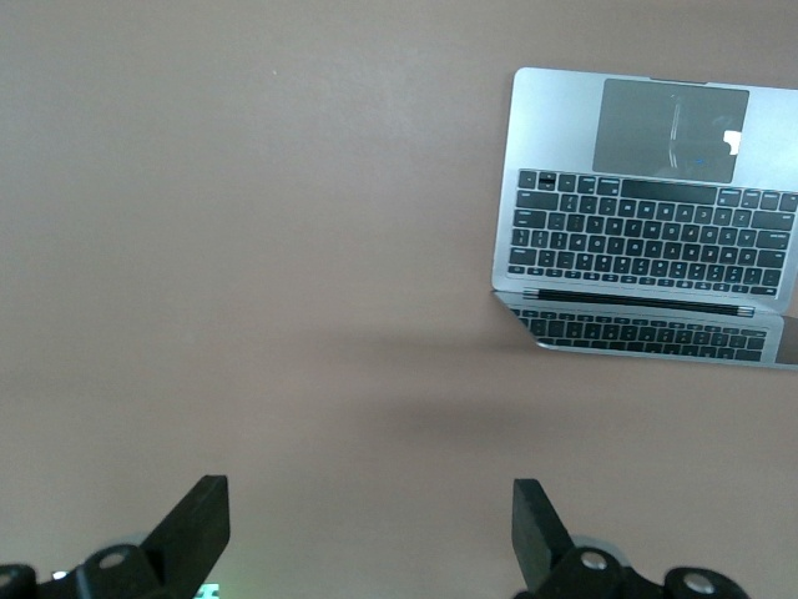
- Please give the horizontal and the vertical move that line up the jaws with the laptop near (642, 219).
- 24.3cm to the right and 11.9cm up.
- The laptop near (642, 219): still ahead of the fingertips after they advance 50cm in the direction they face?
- Nope.
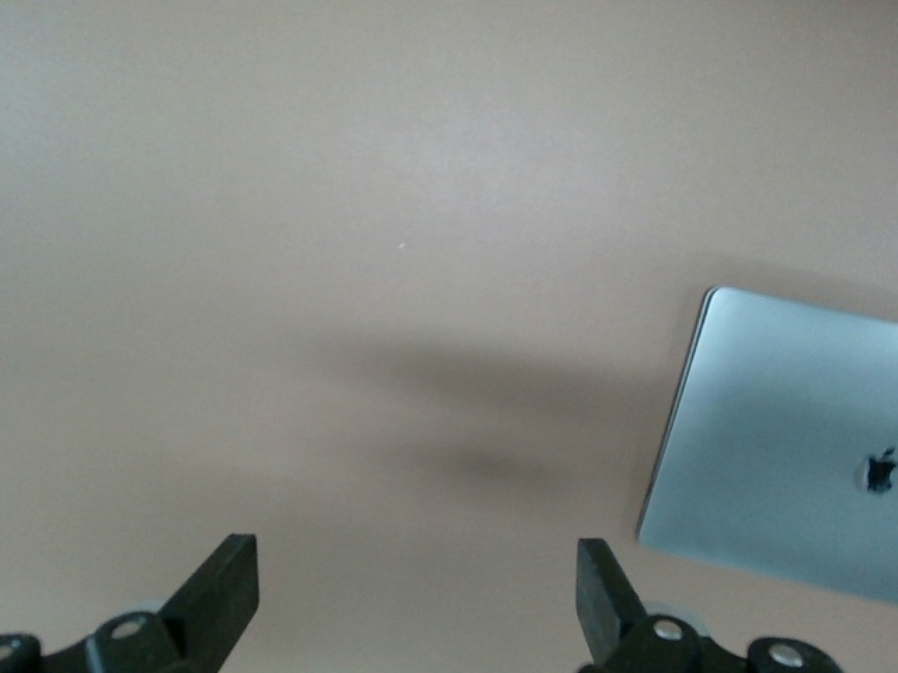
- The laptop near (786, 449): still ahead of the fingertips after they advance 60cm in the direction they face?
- Nope.
